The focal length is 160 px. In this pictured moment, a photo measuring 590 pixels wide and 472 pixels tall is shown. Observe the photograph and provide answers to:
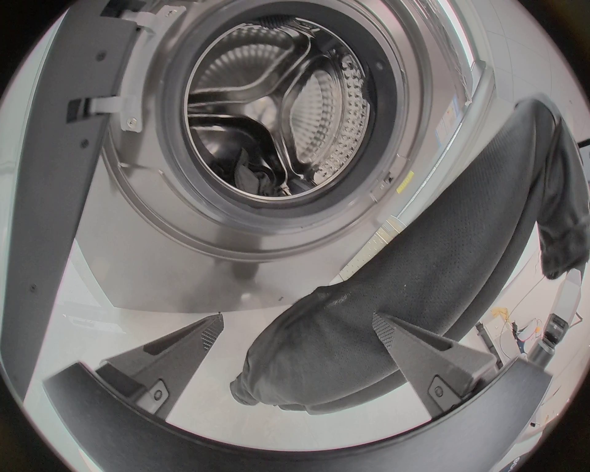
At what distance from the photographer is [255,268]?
1.000ft

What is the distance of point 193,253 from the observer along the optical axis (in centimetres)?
22.1

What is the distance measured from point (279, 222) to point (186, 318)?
33.0 centimetres

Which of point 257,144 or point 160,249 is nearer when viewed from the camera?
point 160,249

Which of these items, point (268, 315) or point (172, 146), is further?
point (268, 315)

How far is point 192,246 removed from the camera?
8.34 inches

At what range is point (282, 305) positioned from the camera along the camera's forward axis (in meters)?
0.49

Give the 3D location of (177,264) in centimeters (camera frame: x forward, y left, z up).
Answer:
(22.1, 19.0, -4.7)

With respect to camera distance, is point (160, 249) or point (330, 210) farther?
point (330, 210)

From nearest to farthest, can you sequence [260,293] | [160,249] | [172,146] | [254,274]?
[172,146] → [160,249] → [254,274] → [260,293]

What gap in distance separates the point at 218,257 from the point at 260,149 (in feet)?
1.09

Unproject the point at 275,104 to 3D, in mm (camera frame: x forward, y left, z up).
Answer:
(337, 49, 335)

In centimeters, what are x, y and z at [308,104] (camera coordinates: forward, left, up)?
(38.1, -4.1, 37.8)

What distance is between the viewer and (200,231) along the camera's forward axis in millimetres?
214

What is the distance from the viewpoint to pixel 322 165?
501 mm

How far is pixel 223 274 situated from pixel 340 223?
250 millimetres

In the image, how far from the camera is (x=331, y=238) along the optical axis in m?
0.33

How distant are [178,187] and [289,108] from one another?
0.37 meters

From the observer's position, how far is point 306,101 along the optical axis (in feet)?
1.21

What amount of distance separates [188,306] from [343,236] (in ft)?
1.28

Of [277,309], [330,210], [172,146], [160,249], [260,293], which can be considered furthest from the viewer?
[277,309]

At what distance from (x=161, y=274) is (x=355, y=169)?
402 mm

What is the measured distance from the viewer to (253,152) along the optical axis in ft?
1.38
